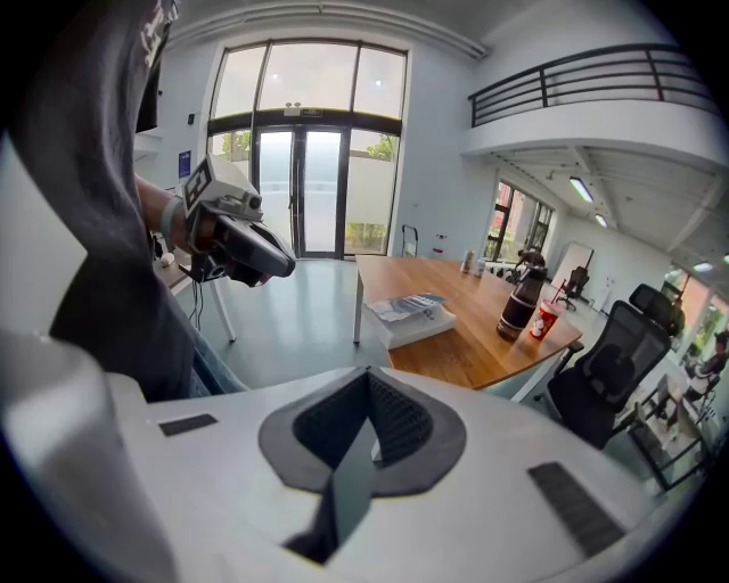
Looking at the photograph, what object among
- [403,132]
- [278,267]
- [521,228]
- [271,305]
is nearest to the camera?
[278,267]

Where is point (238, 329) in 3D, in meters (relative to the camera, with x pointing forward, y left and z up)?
(1.406, 1.236, -0.423)

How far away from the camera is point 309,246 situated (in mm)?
3269

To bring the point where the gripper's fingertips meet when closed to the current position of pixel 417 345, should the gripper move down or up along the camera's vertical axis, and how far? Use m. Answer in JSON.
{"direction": "down", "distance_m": 0.111}

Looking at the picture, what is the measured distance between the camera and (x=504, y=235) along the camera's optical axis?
12.987ft

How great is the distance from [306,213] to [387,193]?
62.98 inches

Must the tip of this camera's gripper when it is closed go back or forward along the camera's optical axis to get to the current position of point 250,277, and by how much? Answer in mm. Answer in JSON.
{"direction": "forward", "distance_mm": 115}

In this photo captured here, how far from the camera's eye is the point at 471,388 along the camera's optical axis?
0.33m

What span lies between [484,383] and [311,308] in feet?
5.89

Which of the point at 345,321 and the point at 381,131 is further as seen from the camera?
the point at 381,131

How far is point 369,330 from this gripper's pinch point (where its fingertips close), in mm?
1580

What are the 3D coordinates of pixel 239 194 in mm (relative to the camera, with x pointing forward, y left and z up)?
(183, 170, 123)

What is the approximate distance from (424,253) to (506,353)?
3.18 m

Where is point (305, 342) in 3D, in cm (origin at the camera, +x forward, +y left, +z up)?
(141.5, 53.4, -49.3)

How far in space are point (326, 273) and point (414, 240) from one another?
164.5 centimetres

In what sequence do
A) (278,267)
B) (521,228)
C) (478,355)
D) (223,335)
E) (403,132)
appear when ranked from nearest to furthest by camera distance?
(278,267), (478,355), (223,335), (403,132), (521,228)

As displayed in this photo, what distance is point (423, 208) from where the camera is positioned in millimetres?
3006

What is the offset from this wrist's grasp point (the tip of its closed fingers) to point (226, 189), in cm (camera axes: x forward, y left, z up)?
(5.1, 16.4, 17.0)

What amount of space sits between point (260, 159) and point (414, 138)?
2743 mm

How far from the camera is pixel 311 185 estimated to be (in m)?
2.78

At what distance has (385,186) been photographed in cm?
304.1

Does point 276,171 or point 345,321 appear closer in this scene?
point 345,321

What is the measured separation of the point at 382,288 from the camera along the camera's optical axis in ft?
2.46

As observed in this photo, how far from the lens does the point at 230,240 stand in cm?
15.8

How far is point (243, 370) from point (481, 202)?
470.1 centimetres

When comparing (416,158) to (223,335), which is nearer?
(223,335)

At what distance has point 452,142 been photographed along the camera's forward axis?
2496mm
